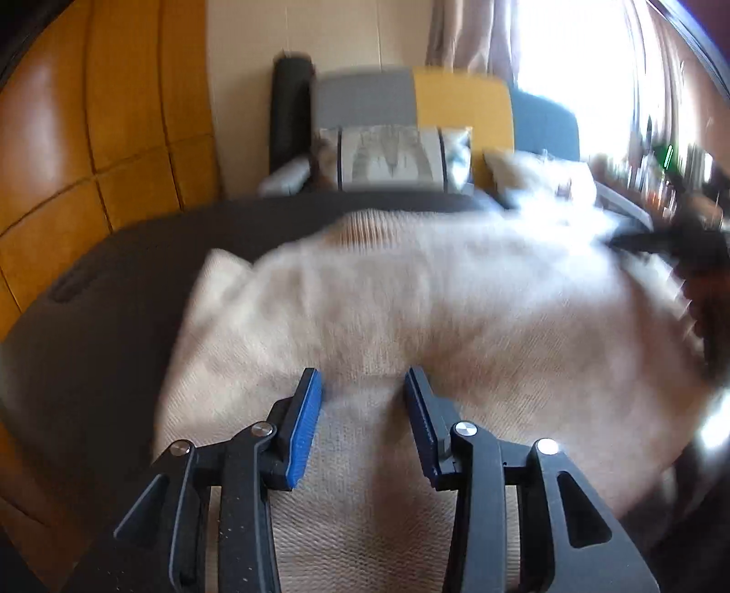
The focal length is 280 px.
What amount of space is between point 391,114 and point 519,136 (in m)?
0.498

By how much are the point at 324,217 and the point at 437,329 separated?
1.050 ft

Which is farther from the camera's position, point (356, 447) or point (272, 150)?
point (272, 150)

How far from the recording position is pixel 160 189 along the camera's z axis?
0.745 meters

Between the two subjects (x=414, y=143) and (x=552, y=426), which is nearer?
(x=552, y=426)

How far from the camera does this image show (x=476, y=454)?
2.48 inches

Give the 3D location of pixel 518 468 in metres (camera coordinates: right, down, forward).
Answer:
(0.046, 0.047, 0.061)

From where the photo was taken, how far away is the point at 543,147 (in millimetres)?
806

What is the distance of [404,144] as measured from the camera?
2.573 feet

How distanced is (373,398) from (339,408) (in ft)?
0.053

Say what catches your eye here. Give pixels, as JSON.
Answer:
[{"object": "sweater", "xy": [411, 297]}, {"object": "bright window", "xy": [570, 69]}]

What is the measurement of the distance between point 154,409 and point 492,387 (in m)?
0.206

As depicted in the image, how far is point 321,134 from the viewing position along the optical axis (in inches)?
33.76

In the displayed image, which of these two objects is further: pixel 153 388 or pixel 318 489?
pixel 153 388

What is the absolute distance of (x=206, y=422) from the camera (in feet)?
0.348

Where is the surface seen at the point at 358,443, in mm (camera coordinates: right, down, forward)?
(0, 57, 106)

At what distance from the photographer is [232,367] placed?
131mm

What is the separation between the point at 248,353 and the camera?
5.49 inches
